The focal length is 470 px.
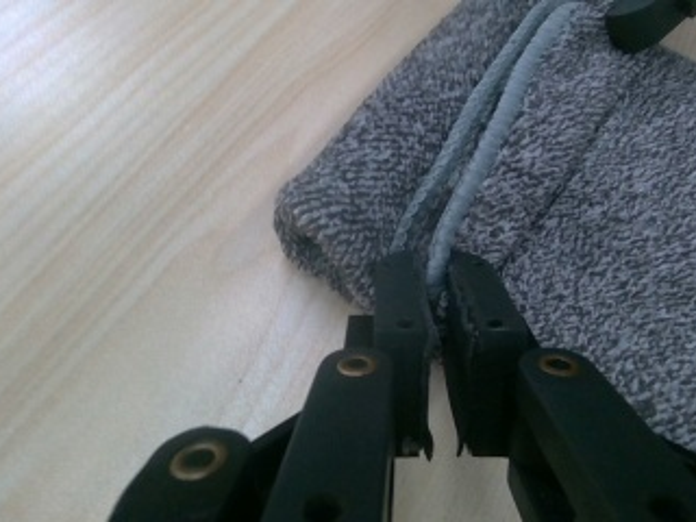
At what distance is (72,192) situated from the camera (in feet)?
0.474

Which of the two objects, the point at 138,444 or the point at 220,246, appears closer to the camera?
the point at 138,444

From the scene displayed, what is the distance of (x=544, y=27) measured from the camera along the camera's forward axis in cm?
13.3

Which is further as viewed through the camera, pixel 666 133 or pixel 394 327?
pixel 666 133

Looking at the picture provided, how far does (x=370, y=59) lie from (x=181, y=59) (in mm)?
65

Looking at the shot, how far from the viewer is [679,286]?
0.367 ft

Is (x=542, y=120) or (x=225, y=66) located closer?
(x=542, y=120)

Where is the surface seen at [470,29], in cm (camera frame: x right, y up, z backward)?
(3.6, 6.7, -13.3)

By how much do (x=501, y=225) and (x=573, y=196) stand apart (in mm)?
33

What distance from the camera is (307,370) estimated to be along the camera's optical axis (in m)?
0.124

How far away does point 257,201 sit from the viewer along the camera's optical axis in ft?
0.473

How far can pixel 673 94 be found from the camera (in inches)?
5.98

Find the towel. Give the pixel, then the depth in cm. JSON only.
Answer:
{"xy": [662, 218], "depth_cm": 12.5}

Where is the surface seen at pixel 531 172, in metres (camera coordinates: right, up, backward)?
(0.047, 0.023, -0.118)

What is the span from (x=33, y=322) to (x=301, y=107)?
9.9 centimetres

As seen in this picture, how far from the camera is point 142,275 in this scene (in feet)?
0.440

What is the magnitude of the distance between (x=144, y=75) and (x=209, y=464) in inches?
5.72

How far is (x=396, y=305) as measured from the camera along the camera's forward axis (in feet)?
0.271
